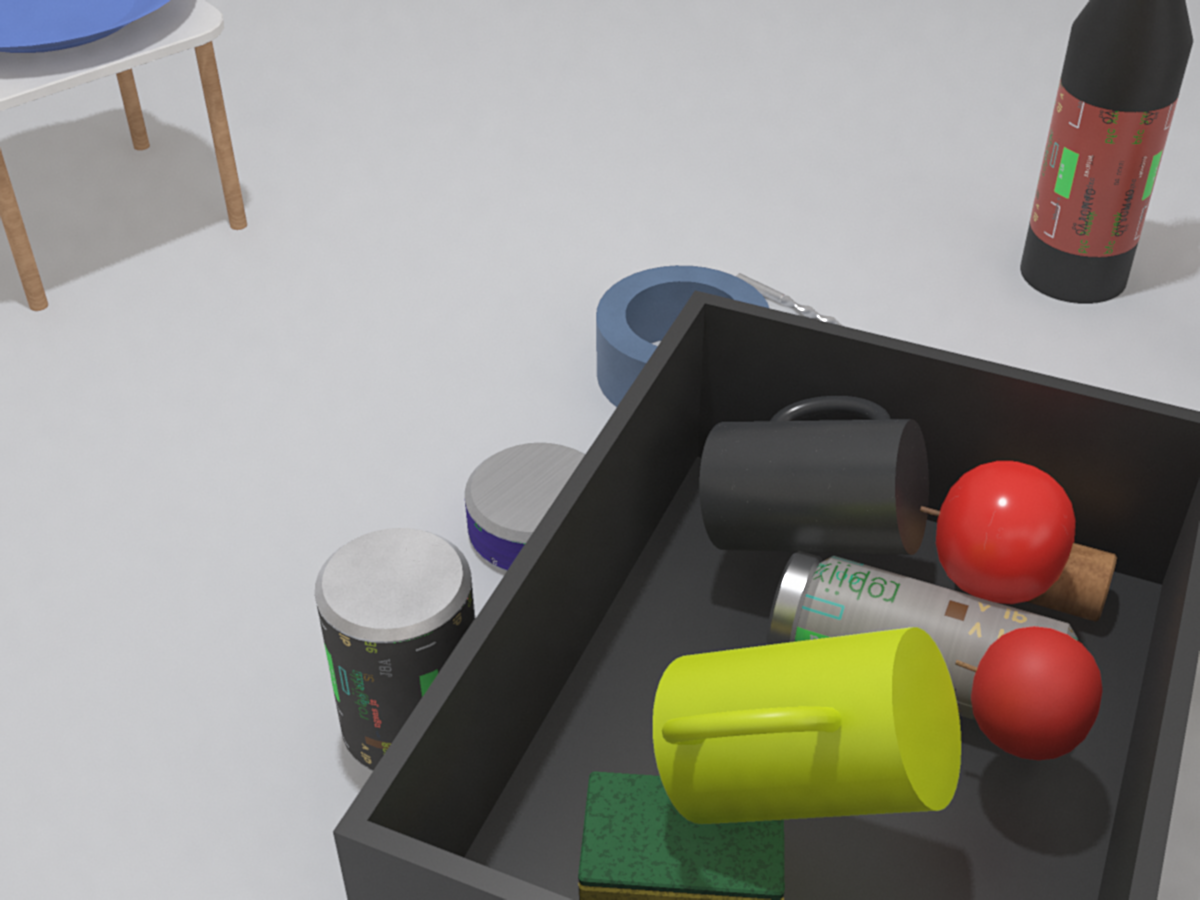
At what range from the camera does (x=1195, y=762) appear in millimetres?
747

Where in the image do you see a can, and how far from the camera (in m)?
[389, 628], 0.672 m

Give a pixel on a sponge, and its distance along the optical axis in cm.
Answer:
(671, 848), 66.8 cm

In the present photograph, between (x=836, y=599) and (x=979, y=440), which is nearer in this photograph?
(x=836, y=599)

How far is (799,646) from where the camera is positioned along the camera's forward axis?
2.082 ft

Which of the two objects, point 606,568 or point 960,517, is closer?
point 960,517

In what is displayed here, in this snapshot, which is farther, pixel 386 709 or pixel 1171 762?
pixel 386 709

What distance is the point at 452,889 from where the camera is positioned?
1.862 feet

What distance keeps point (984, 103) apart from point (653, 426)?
617mm

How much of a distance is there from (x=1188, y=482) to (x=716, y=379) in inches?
10.51

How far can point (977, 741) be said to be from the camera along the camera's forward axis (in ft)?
2.474

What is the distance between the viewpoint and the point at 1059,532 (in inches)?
28.76

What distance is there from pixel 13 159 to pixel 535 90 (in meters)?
0.439

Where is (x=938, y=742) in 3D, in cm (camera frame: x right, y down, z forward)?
(14.2, 12.3, 62.0)

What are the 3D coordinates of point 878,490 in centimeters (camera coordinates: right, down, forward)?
(14.0, 2.0, 74.2)

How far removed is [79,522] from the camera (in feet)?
2.904

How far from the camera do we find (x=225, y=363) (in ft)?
3.286

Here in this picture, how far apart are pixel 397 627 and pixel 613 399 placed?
32.7 cm

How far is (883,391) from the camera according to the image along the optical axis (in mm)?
832
